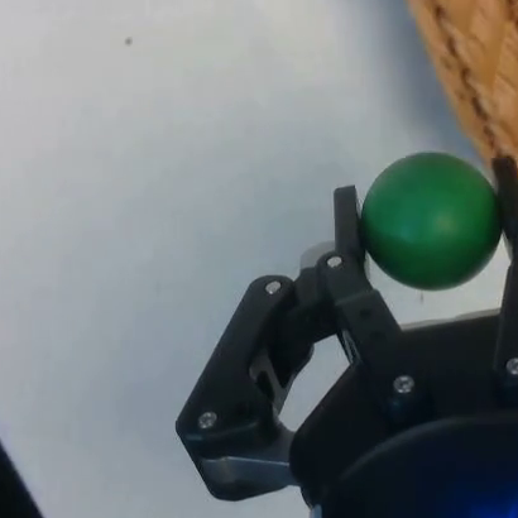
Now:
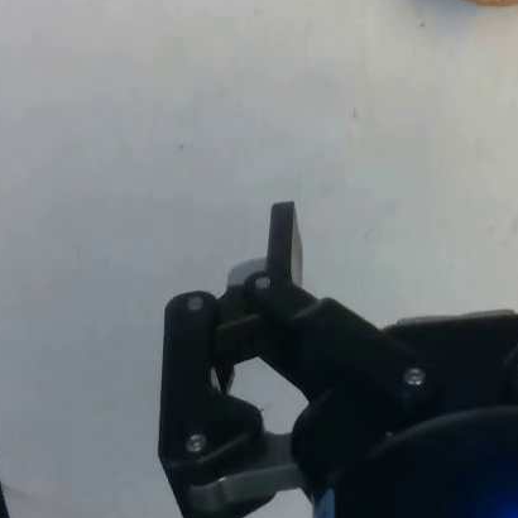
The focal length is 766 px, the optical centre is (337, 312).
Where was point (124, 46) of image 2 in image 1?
[164, 265]
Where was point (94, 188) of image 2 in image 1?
[158, 395]
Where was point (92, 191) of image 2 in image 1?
[158, 398]
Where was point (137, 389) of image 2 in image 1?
out of view
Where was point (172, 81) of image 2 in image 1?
[220, 291]
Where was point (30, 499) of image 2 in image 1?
out of view
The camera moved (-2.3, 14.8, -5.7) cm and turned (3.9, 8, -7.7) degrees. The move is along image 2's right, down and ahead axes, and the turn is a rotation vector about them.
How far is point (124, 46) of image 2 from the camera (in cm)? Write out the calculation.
Match in image 1: (164, 265)
Lens distortion: small
Corrected for the turn = (164, 265) rotated by (-3.9, -8, 7.7) degrees = (53, 285)
Parallax in y = 285 − 46 = 239 px
Pixels from centre = 285 − 312 = -27 px
Depth = (focal length × move down − pixels from centre × move ahead) ÷ parallax = (766 × 14.8 − (-27) × (-5.7)) ÷ 239 = (11336.8 − 153.9) ÷ 239 = 11182.9 ÷ 239 = 46.8 cm
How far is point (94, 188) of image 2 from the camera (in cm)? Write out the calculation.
Match in image 1: (158, 395)
Lens distortion: small
Corrected for the turn = (158, 395) rotated by (-3.9, -8, 7.7) degrees = (25, 419)
Parallax in y = 419 − 188 = 231 px
Pixels from centre = 419 − 312 = 107 px
Depth = (focal length × move down − pixels from centre × move ahead) ÷ parallax = (766 × 14.8 − 107 × (-5.7)) ÷ 231 = (11336.8 − (-609.9)) ÷ 231 = 11946.7 ÷ 231 = 51.7 cm
